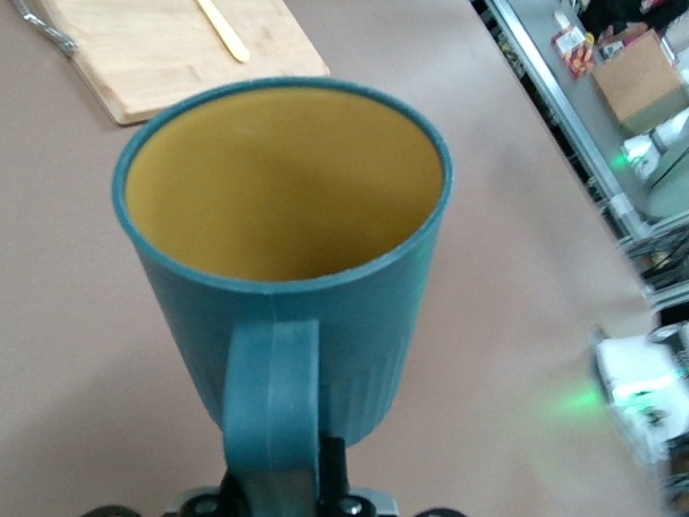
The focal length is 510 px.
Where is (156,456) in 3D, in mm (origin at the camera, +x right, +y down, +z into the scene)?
(-113, 119, 298)

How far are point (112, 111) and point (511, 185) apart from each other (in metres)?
0.796

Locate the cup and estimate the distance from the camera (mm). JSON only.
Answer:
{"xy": [284, 240], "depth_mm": 173}

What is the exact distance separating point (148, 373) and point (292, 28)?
45.0 centimetres

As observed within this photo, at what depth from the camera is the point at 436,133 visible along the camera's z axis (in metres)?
0.137

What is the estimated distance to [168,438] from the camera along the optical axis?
1.011ft

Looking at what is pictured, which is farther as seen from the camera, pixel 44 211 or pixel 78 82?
pixel 78 82

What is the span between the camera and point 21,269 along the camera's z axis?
28.9 cm

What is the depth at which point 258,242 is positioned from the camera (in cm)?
17.1

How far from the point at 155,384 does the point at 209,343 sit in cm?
22.9

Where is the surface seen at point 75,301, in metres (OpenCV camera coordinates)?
(-0.164, 0.026, 0.303)

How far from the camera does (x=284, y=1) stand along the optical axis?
25.59 inches

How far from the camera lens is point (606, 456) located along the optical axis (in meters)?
0.779

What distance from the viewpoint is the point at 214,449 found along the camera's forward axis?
0.328m

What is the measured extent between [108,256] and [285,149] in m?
0.229

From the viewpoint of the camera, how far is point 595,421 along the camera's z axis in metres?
0.809

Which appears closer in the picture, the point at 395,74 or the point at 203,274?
the point at 203,274

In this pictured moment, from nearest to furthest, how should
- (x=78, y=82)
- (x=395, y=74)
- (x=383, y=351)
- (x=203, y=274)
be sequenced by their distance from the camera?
(x=203, y=274) → (x=383, y=351) → (x=78, y=82) → (x=395, y=74)
